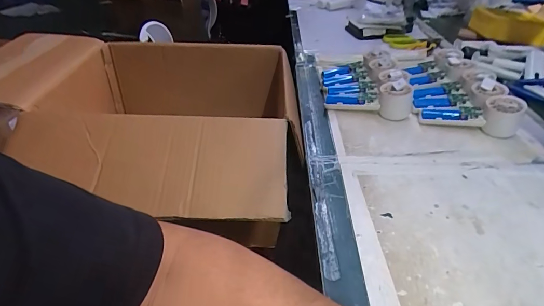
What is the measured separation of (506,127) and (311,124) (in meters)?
0.322

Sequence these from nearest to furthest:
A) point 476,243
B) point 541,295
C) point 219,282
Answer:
point 219,282
point 541,295
point 476,243

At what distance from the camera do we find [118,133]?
497 millimetres

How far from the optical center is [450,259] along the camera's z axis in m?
0.384

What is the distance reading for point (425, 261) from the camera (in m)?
0.380

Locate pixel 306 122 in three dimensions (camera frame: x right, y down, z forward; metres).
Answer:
(0.062, -0.056, 0.619)

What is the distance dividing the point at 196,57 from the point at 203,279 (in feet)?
1.953

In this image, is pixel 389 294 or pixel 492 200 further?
pixel 492 200

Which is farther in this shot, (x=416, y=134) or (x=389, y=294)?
(x=416, y=134)

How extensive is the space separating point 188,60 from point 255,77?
6.05 inches

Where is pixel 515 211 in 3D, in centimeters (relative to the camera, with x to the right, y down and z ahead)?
(31.4, 7.5, 44.0)

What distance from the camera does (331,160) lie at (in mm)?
527

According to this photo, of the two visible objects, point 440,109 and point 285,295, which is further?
point 440,109

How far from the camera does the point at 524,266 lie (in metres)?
0.370

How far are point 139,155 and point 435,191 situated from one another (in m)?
0.417

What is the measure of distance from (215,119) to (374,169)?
0.245m

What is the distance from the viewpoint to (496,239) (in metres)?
0.403

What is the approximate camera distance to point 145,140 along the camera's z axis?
0.490 m

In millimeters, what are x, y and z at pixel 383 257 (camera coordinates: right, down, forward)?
(126, 118, 386)

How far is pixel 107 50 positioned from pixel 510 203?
795 millimetres

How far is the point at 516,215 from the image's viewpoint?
1.425ft

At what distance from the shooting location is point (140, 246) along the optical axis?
0.279 metres

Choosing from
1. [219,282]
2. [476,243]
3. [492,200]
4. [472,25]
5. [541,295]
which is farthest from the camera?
[472,25]
